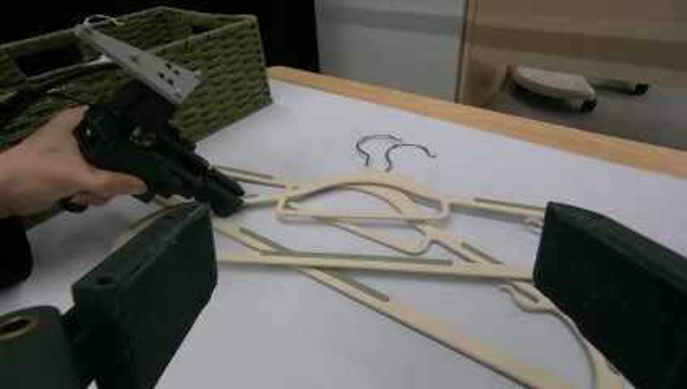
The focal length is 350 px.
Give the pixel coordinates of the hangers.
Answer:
(365,201)

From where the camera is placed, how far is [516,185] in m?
0.332

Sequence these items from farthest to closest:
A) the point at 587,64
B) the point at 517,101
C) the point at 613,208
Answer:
the point at 517,101, the point at 587,64, the point at 613,208

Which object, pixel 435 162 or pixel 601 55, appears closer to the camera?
pixel 435 162

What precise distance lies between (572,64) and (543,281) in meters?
1.433

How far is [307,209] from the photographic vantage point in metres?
0.331

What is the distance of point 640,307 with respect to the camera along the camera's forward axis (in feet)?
0.214

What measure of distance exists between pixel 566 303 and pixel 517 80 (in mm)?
1977

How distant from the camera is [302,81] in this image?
2.092ft

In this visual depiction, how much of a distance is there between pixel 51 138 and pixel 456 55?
142.8 centimetres

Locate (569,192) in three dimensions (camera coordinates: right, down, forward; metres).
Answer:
(0.206, -0.002, 0.318)

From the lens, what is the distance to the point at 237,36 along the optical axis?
45.1 cm

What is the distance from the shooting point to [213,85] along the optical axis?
44.9cm

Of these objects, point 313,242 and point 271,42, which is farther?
point 271,42

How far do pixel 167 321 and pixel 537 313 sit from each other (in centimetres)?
23.4

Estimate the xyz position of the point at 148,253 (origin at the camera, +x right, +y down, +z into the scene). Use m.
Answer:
(-0.036, 0.011, 0.065)

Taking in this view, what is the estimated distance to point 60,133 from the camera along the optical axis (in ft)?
0.884

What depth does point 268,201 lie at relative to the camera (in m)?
0.346
